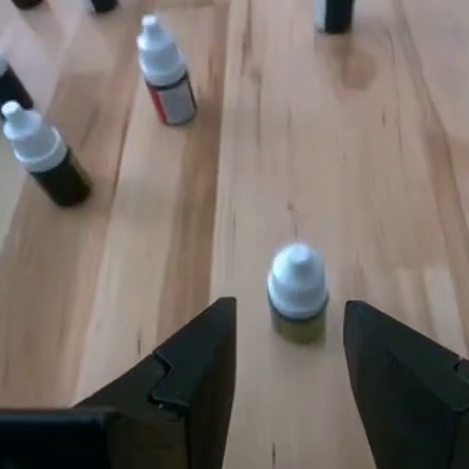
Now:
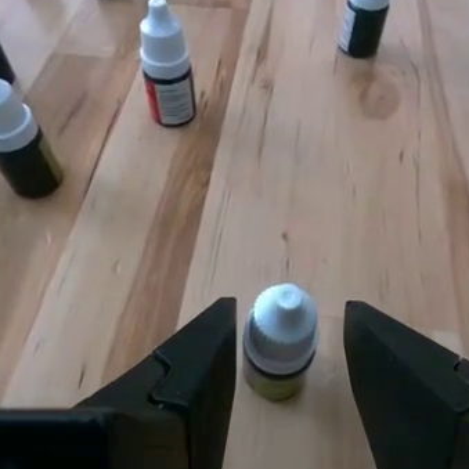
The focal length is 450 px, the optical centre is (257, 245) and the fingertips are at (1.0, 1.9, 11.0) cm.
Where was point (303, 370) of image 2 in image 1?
[320, 313]
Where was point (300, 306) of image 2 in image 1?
[310, 258]
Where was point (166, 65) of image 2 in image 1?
[165, 74]
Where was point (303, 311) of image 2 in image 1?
[313, 262]
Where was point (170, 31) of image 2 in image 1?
[164, 42]
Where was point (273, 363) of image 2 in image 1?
[293, 309]
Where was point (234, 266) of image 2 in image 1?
[250, 239]
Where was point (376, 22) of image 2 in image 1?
out of view
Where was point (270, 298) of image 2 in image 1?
[284, 256]
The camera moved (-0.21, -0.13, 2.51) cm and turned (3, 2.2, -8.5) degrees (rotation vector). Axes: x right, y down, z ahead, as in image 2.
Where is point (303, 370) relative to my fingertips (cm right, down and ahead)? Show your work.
Same point in image 1: (320, 313)
Lens distortion: small
Without the rotation = (320, 313) rotated by (-3, -2.2, 8.5) degrees = (291, 344)
Disparity in y = 344 − 370 = -26 px
Pixels from centre = 344 − 245 = 99 px
Depth = (focal length × move down − pixels from centre × move ahead) ÷ disparity = (450 × (-0.13) − 99 × 2.51) ÷ (-26) = (-58.5 − 248.49) ÷ (-26) = -306.99 ÷ (-26) = 11.8 cm
Right of the camera = (x − centre x) × depth ÷ focal length = (303 − 257) × 11.8 ÷ 450 = 1.2 cm
Down from the camera = (y − centre y) × depth ÷ focal length = (370 − 245) × 11.8 ÷ 450 = 3.3 cm
Offset = (right, down, depth) − fingertips = (1.2, 3.3, 11.8) − (1.0, 1.9, 11.0) = (0.2, 1.4, 0.8) cm
Between the fingers? maybe
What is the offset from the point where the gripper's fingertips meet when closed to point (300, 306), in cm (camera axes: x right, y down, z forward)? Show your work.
Same point in image 1: (310, 258)
Lens distortion: small
Without the rotation = (310, 258) rotated by (-3, -2.2, 8.5) degrees = (289, 288)
Disparity in y = 288 − 306 = -18 px
Pixels from centre = 288 − 245 = 43 px
Depth = (focal length × move down − pixels from centre × move ahead) ÷ disparity = (450 × (-0.13) − 43 × 2.51) ÷ (-18) = (-58.5 − 107.93) ÷ (-18) = -166.43 ÷ (-18) = 9.2 cm
Right of the camera = (x − centre x) × depth ÷ focal length = (300 − 257) × 9.2 ÷ 450 = 0.9 cm
Down from the camera = (y − centre y) × depth ÷ focal length = (306 − 245) × 9.2 ÷ 450 = 1.2 cm
Offset = (right, down, depth) − fingertips = (0.9, 1.2, 9.2) − (1.0, 1.9, 11.0) = (-0.1, -0.7, -1.8) cm
Between the fingers? maybe
